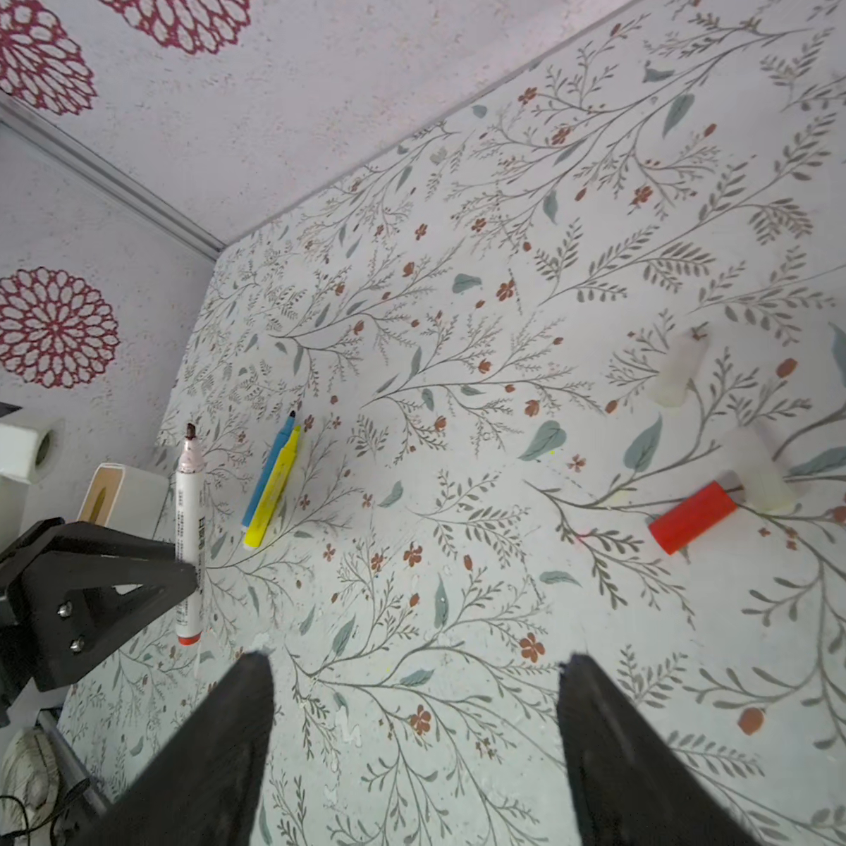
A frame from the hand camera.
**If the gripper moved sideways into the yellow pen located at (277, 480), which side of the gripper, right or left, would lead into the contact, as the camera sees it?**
left

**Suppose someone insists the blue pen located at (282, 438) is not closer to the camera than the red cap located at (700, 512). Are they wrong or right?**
right

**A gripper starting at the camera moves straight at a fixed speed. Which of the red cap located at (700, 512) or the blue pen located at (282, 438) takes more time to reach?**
the blue pen

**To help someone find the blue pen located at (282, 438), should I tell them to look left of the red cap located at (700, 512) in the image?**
yes

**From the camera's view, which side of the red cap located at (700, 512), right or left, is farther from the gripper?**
right

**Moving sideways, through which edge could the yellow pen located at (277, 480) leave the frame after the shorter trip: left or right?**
left

